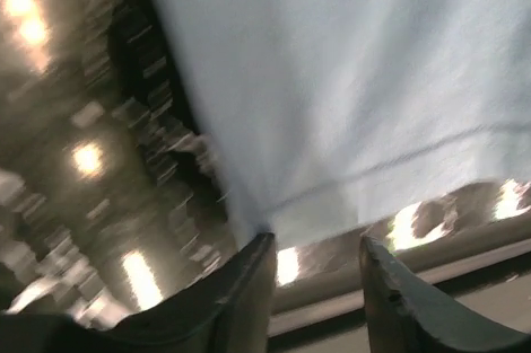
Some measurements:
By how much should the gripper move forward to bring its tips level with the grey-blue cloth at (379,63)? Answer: Around 34 millimeters to go.
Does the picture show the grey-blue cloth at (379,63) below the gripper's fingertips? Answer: No.
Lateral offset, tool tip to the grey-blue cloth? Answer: Close to 19 millimeters right.
